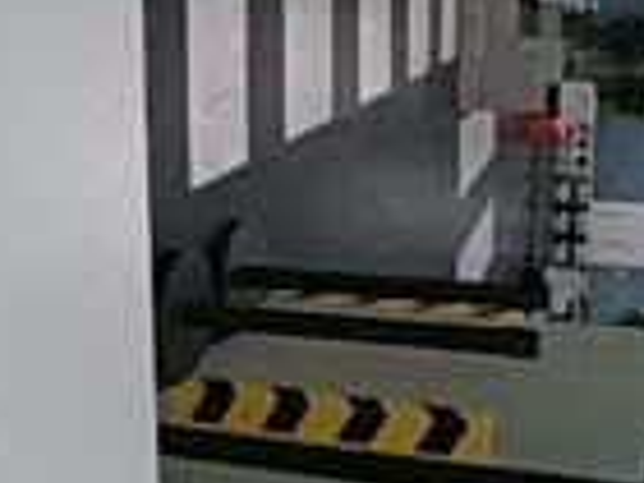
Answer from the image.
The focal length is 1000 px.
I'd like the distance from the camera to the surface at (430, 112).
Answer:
Around 18.3 ft.
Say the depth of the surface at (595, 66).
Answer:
Around 38.4 ft.
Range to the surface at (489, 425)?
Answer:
Around 7.7 ft.
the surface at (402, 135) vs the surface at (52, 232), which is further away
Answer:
The surface at (402, 135).
